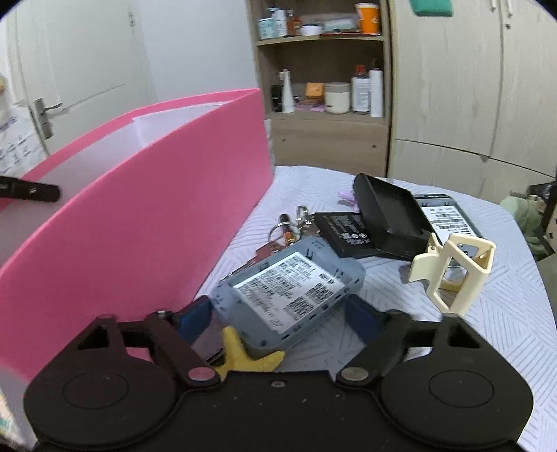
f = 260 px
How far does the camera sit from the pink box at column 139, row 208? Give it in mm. Roughly 121 mm.
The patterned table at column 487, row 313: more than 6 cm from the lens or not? yes
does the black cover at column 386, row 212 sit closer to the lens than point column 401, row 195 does yes
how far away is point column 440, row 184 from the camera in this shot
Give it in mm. I'd estimate 820 mm.
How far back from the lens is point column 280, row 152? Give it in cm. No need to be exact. 103 cm from the camera.
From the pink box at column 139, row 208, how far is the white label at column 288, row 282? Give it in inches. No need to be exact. About 4 in.
